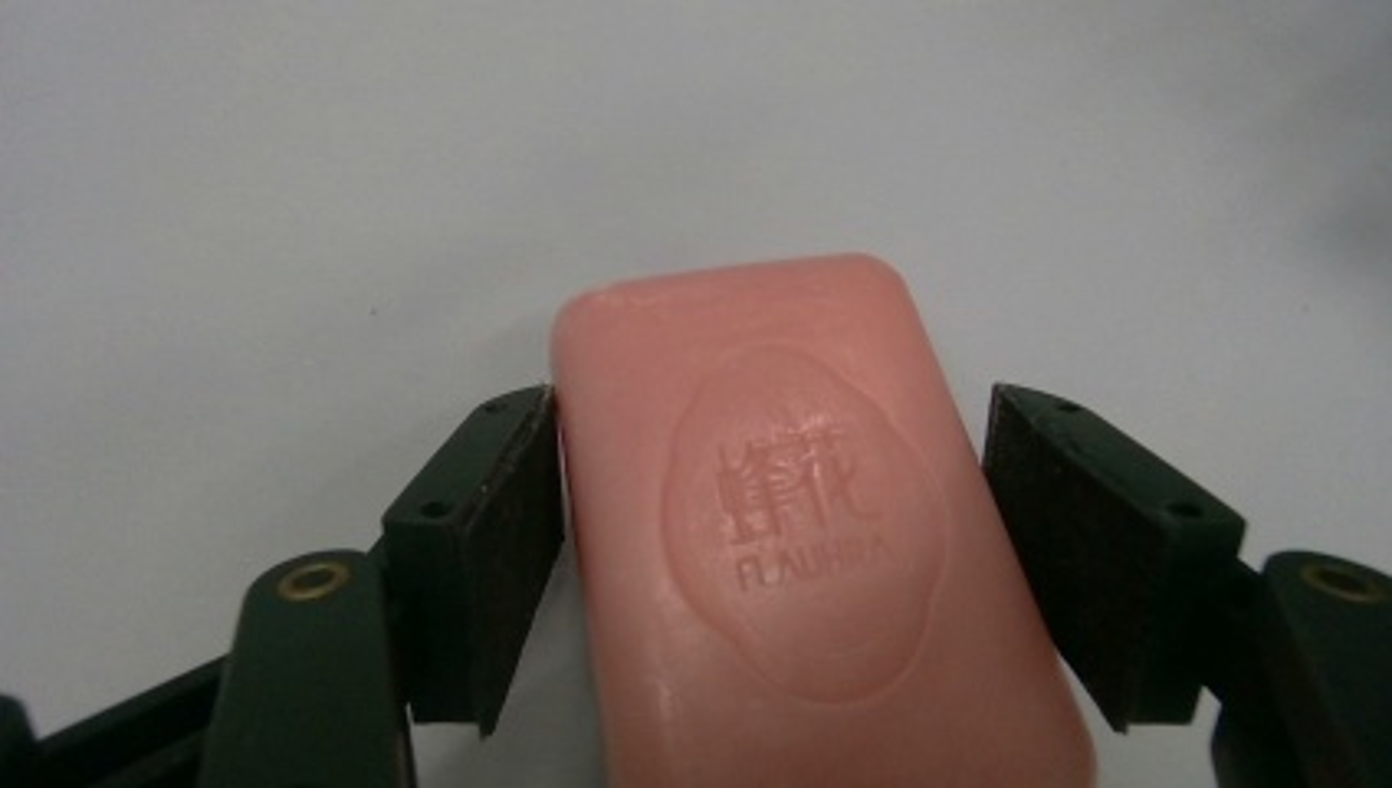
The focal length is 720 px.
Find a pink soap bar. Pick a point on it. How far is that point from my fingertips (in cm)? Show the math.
Where the fingertips would meet: pixel (757, 441), depth: about 11.4 cm
Pink soap bar: pixel (825, 648), depth: about 7.5 cm
Ahead = object depth - fingertip depth = 7.5 - 11.4 = -3.9 cm
Right of the fingertips: about 0.4 cm
Down from the fingertips: about 1.9 cm
Total distance = sqrt(ahead^2 + right^2 + down^2) = sqrt((-3.9)^2 + 0.4^2 + 1.9^2) = 4.4 cm
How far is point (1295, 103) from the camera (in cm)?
16.4
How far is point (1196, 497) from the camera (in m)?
0.065
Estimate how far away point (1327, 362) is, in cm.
13.1
